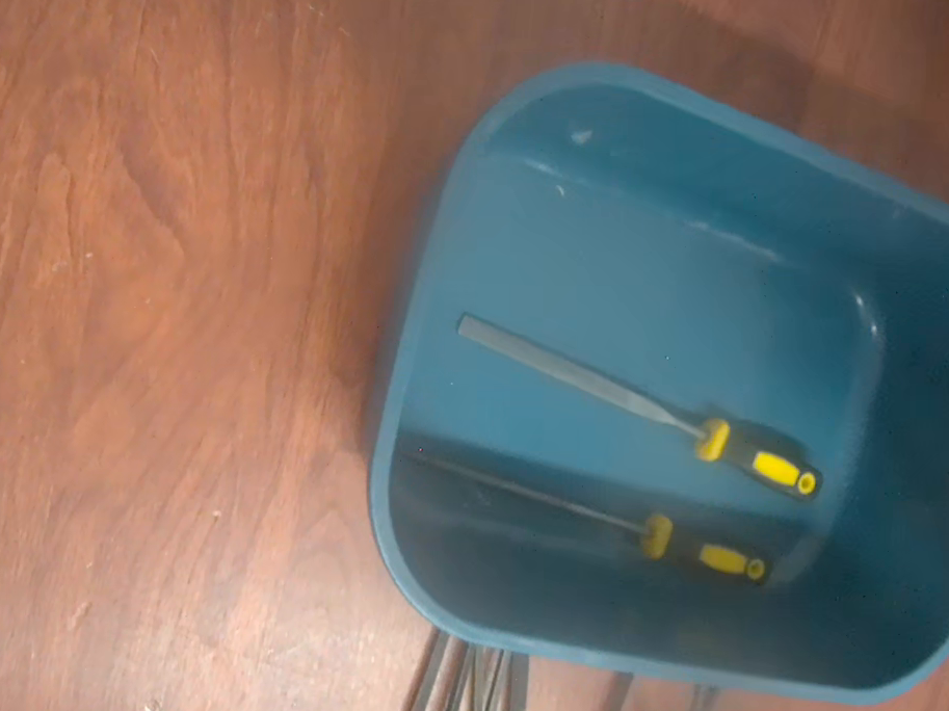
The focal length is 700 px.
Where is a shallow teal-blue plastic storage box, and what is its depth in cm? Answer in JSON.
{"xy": [642, 228], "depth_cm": 28.1}
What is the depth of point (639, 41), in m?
0.275
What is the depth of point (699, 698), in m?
0.317
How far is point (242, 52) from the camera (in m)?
0.239
